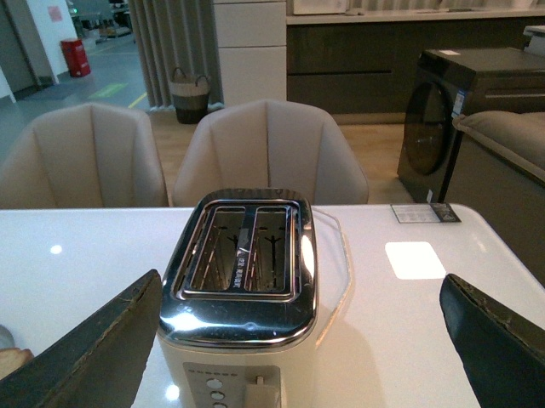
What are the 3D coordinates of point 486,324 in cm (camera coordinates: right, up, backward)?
(5.1, -2.8, -8.1)

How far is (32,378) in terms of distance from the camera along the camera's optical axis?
0.061m

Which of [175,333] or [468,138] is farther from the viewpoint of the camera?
[468,138]

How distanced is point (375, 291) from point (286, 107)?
1.855 feet

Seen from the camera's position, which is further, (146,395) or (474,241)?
(474,241)

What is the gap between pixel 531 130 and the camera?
1276 mm

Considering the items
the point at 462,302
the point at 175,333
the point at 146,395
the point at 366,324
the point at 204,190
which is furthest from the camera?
the point at 204,190

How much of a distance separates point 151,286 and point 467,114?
6.281ft

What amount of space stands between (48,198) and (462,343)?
1.116 m

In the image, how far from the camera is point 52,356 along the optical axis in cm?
6.5

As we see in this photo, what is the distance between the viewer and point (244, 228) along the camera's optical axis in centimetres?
40.6

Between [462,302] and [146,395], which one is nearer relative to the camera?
[462,302]

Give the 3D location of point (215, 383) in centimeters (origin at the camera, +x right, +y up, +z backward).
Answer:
(-5.0, -15.7, -30.0)

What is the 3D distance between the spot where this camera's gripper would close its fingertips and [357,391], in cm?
40.2

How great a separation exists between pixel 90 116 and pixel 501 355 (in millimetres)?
1085

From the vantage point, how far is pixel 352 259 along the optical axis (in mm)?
635

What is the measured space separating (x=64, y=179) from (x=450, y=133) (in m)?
1.745

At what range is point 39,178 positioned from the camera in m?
0.937

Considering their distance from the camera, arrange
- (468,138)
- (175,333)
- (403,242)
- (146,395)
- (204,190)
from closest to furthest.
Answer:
1. (175,333)
2. (146,395)
3. (403,242)
4. (204,190)
5. (468,138)

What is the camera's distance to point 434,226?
722 mm

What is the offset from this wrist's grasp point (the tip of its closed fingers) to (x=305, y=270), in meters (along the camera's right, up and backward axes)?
(0.025, -0.040, -0.237)

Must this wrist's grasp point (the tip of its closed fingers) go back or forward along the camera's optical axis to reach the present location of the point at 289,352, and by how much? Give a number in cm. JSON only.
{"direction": "forward", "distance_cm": 18.0}

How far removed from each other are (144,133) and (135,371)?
36.50 inches

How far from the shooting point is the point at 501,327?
76 millimetres

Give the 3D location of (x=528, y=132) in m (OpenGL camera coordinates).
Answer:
(0.974, 0.290, -1.278)

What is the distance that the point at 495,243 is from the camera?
67.3 cm

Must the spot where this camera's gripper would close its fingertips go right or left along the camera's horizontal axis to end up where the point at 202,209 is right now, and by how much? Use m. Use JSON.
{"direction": "left", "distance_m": 0.099}
